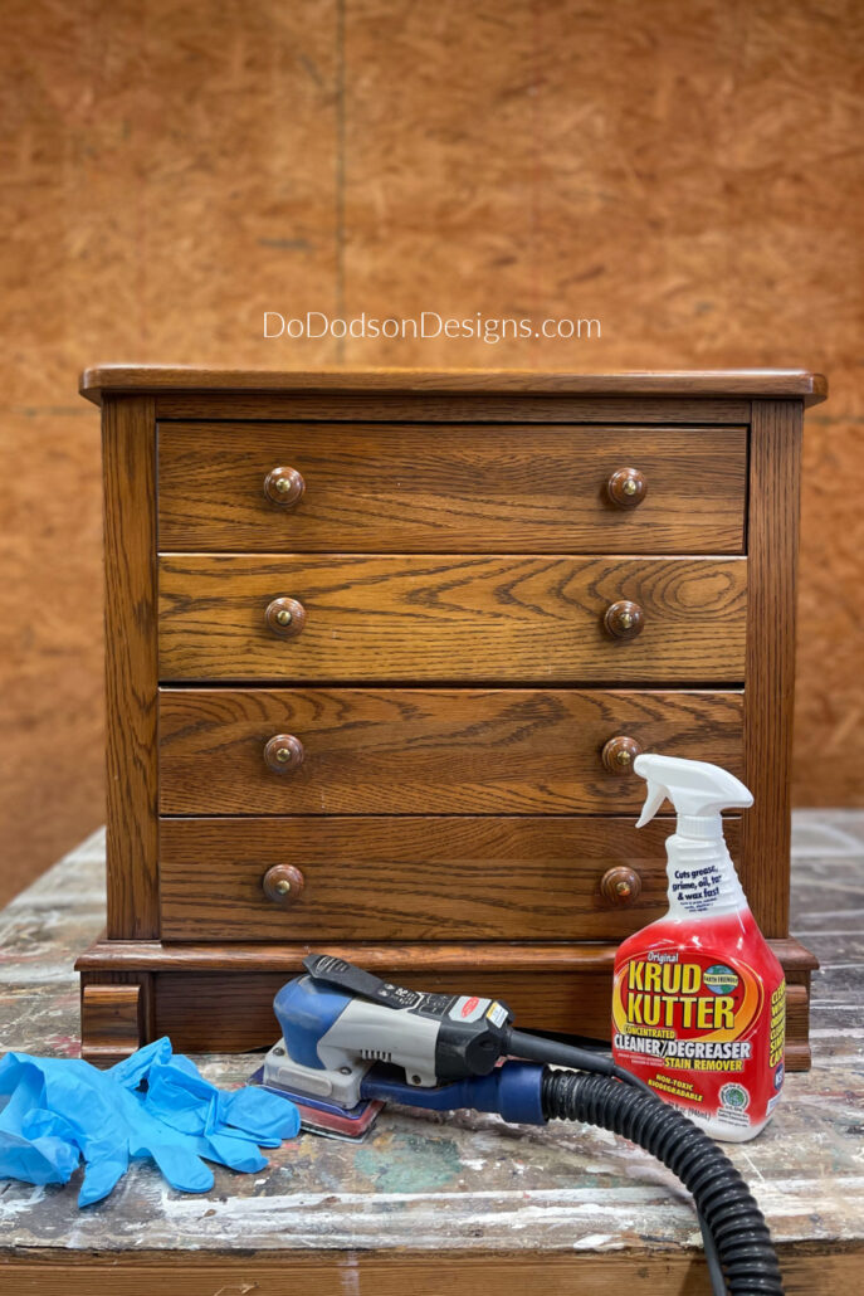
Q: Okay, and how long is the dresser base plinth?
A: approx. 567 mm
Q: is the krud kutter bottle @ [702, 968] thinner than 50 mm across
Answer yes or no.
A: no
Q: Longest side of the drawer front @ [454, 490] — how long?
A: approx. 449 mm
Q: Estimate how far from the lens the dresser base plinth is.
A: approx. 1162 mm
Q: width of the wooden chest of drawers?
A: approx. 688 mm
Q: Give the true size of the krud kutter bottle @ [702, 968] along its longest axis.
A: approx. 265 mm
